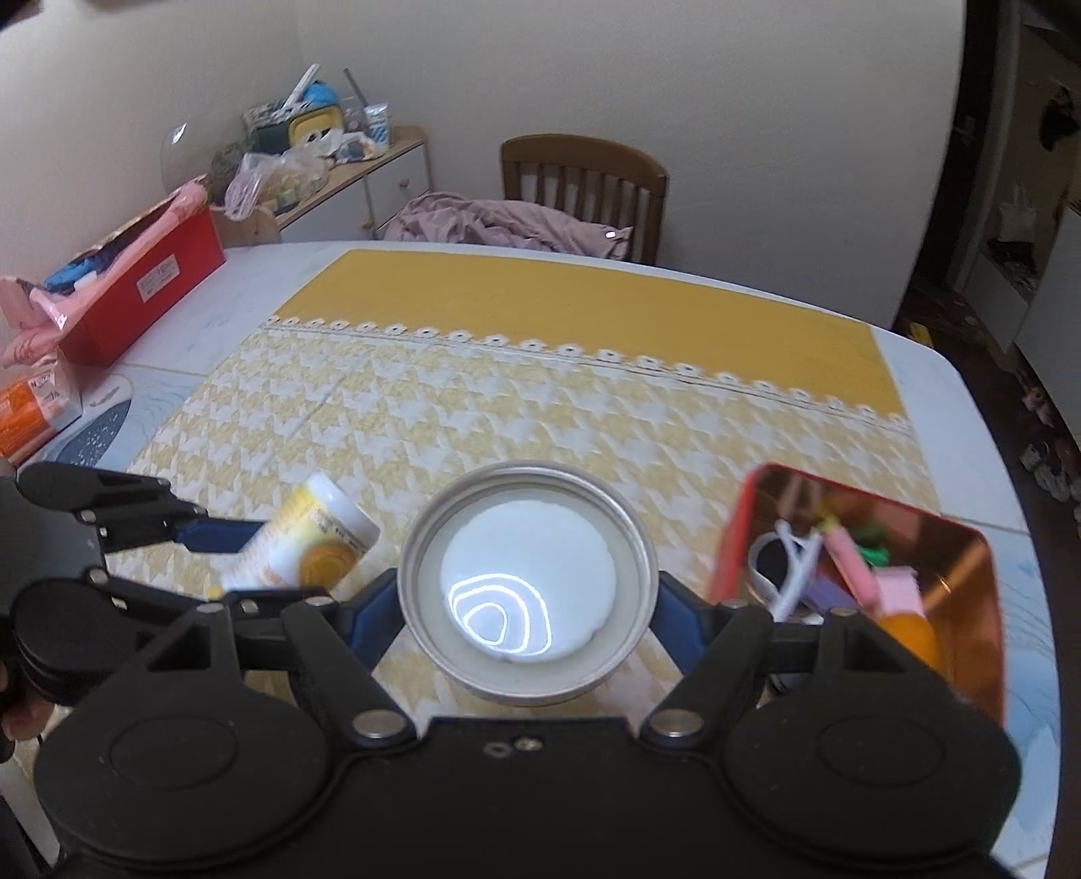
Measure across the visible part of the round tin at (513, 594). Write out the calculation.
Real size ~ 6.4 cm
Endpoints: (440, 668), (615, 493)
Size in the image = sqrt((615 - 440)**2 + (668 - 493)**2) = 247 px
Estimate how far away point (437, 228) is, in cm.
93.6
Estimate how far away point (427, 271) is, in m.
0.557
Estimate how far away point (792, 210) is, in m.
0.971
